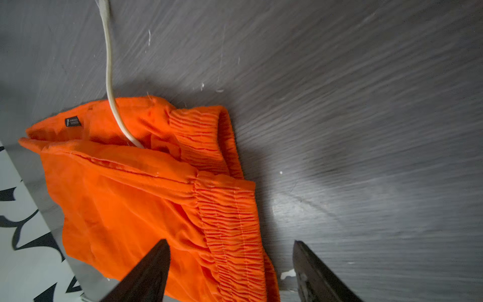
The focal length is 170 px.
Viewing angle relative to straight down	30°
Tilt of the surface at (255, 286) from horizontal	12°
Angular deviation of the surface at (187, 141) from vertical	79°
